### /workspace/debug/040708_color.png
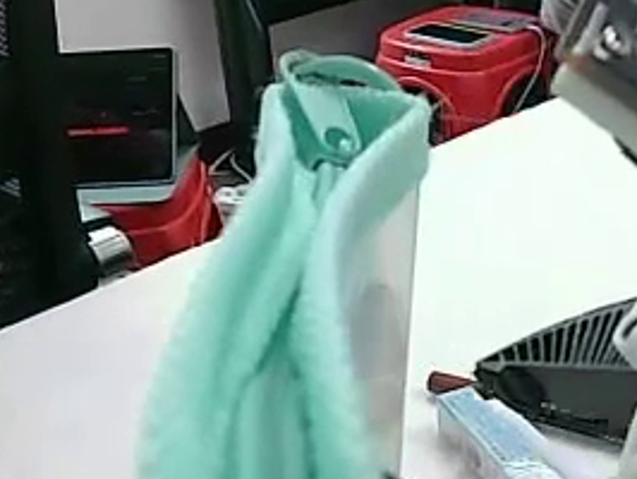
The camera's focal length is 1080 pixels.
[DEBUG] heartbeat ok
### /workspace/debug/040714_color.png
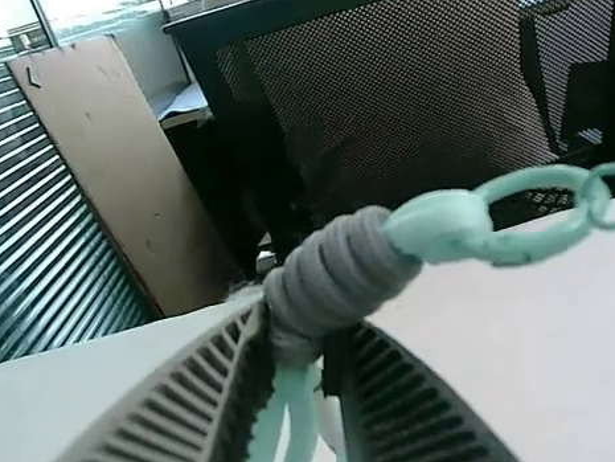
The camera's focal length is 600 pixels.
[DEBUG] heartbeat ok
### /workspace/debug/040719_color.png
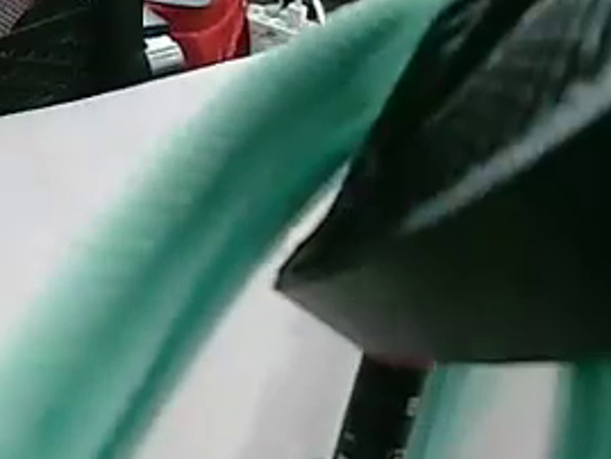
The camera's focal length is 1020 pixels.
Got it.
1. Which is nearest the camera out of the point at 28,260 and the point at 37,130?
The point at 28,260
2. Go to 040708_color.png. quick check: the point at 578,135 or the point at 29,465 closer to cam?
The point at 29,465
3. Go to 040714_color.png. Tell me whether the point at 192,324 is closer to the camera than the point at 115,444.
Nope
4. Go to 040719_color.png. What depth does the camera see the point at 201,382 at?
32.7 centimeters
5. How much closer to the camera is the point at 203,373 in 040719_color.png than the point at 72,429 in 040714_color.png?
9.5 centimeters
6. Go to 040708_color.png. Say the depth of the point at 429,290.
50.1 centimeters
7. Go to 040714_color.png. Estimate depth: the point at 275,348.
12.4 centimeters
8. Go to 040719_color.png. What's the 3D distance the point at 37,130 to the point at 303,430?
21.1 centimeters
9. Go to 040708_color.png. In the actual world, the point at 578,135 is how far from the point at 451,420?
27.7 centimeters
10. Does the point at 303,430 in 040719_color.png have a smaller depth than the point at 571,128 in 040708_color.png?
Yep
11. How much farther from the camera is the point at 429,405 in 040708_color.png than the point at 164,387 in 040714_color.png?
33.0 centimeters
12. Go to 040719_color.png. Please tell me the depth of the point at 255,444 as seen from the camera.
30.7 centimeters
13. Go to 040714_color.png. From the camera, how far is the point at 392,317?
39.3 centimeters
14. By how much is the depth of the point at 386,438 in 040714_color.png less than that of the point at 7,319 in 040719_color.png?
25.6 centimeters
